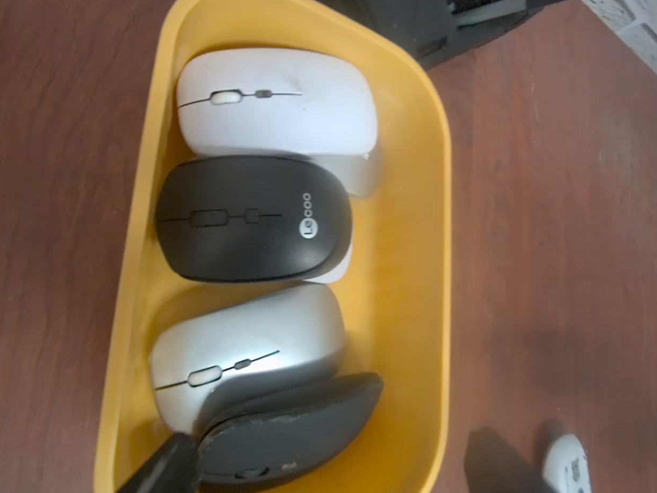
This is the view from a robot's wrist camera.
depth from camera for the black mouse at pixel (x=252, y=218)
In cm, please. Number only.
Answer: 16.5
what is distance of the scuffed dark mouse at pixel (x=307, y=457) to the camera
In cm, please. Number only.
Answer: 18.3
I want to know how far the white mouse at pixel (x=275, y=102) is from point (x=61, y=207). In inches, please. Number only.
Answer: 4.6
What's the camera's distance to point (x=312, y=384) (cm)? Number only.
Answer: 19.9
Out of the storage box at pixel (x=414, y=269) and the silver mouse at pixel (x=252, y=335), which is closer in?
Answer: silver mouse
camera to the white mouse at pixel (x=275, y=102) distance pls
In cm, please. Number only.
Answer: 18.0
